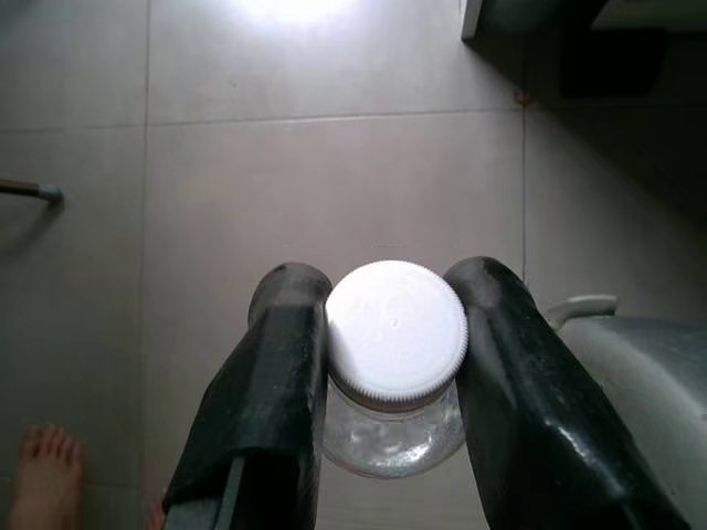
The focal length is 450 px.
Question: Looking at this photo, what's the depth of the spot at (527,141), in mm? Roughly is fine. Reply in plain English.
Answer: 628 millimeters or so.

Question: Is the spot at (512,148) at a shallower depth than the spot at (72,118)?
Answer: Yes.

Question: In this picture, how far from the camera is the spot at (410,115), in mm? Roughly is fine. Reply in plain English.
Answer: I'd estimate 651 millimeters.

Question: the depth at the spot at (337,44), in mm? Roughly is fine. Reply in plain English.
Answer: The depth is 670 millimeters.

